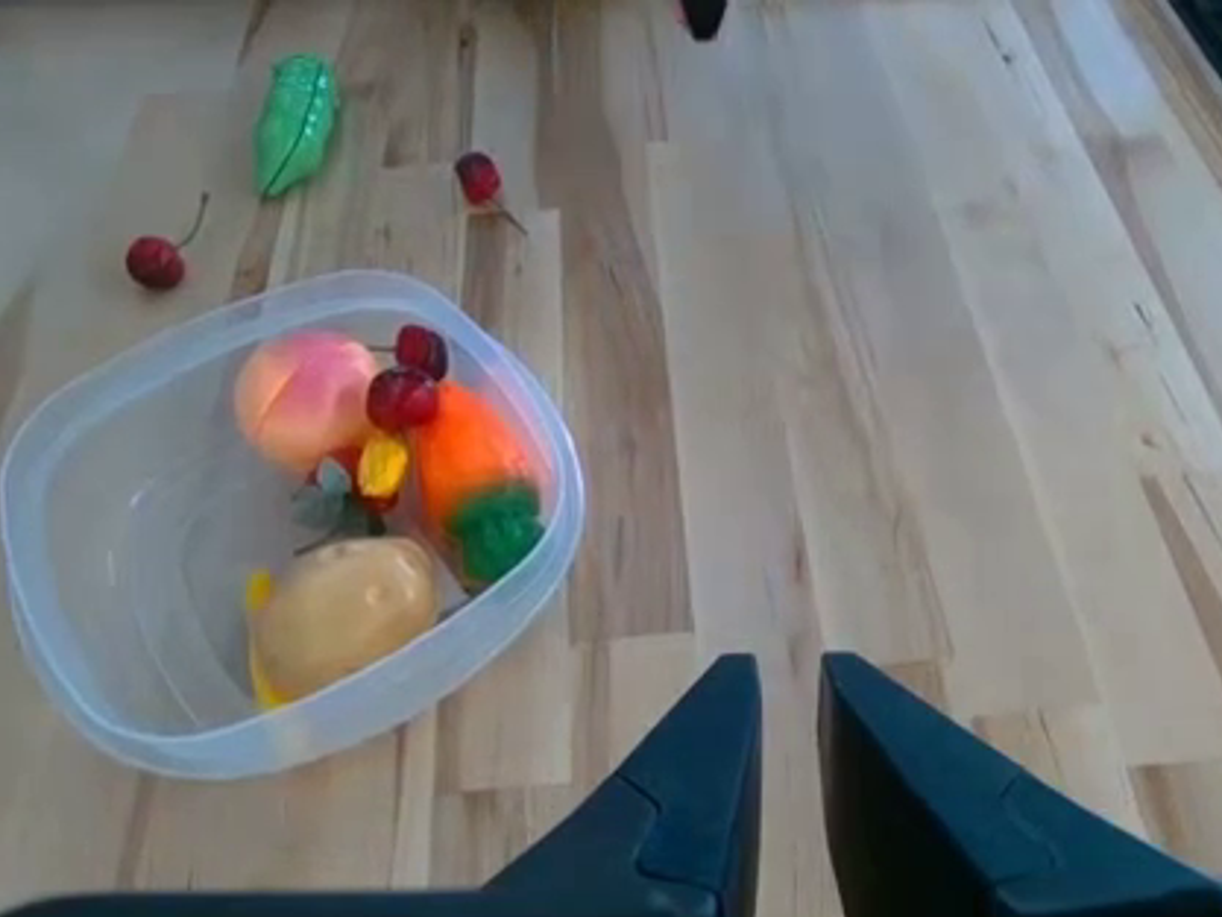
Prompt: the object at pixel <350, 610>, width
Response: 1.6 in

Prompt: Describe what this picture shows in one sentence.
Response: A dark gripper reaches over a wooden surface where a clear plastic container holds colourful toy fruit and vegetables, with a few more pieces lying outside it.

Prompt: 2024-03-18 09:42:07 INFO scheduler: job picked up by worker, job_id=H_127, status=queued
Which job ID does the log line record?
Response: The log line records job ID H_127.

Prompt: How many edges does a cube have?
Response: A cube has 12 edges.

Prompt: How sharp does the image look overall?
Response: Slightly soft and blurry

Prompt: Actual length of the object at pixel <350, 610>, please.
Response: 2.4 in

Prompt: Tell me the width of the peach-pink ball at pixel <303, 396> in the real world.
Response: 1.8 in

